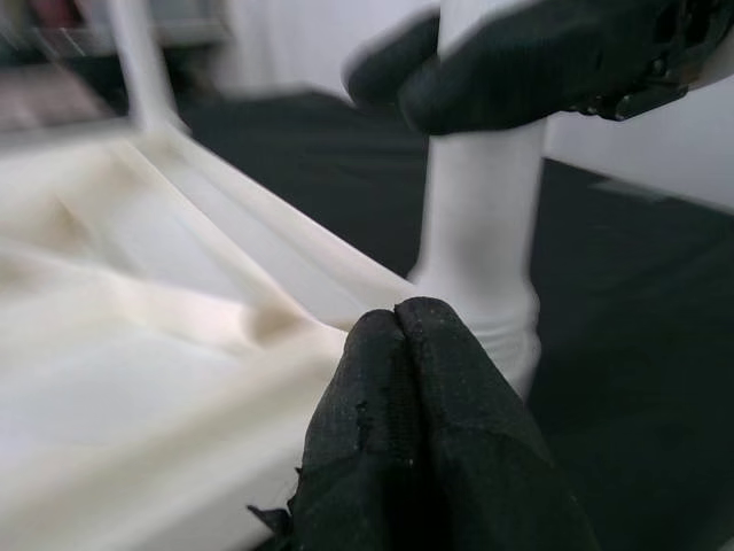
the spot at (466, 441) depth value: 2.3 inches
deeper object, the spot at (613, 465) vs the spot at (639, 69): the spot at (613, 465)
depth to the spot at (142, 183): 15.9 inches
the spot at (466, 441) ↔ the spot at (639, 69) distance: 3.8 inches
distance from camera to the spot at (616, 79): 4.2 inches
